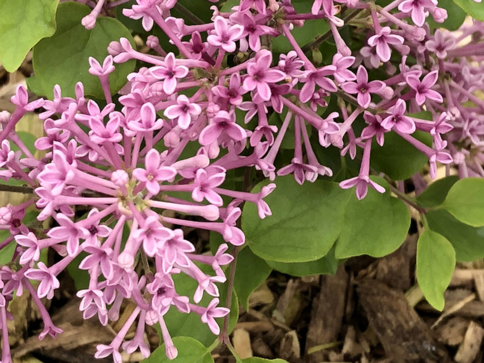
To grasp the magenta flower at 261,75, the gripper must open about 1cm.
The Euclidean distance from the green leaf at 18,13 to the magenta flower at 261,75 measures 7cm.
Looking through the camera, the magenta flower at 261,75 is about 24cm away.
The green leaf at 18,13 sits 26cm from the camera.
